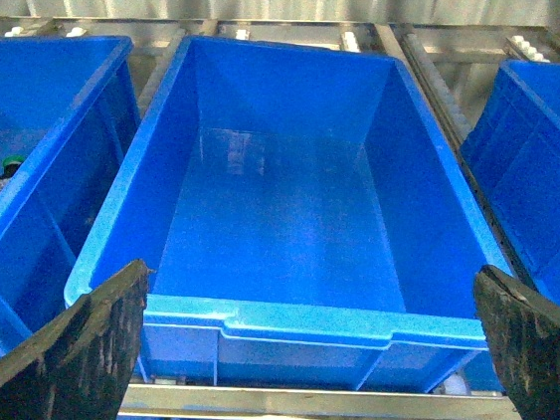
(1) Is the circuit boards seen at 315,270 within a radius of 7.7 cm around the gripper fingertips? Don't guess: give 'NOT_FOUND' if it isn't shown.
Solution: NOT_FOUND
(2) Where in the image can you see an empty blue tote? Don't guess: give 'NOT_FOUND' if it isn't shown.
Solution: 280,315
